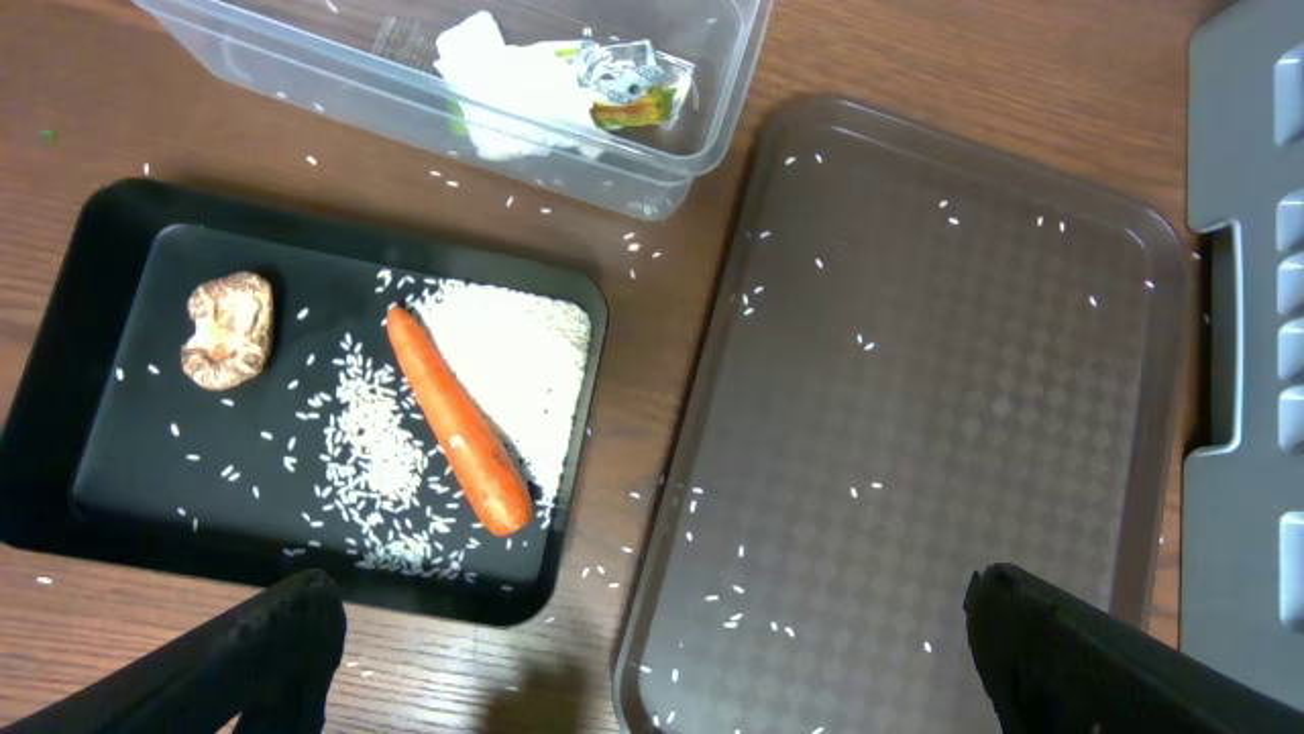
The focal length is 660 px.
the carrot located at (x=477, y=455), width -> 0.025 m
